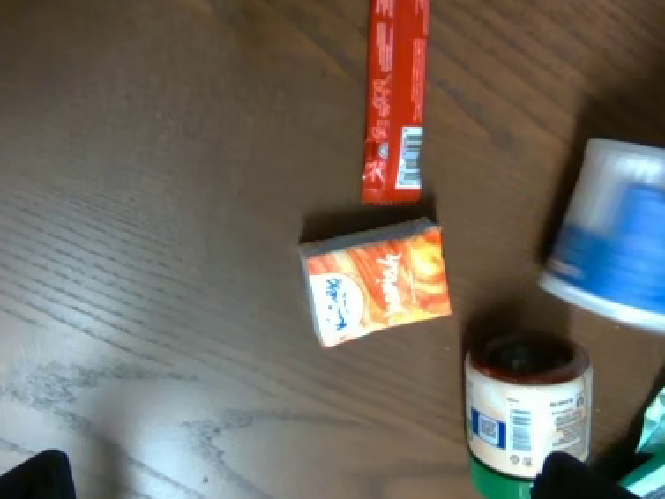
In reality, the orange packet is 7.0 cm wide.
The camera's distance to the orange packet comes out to 29.3 cm.
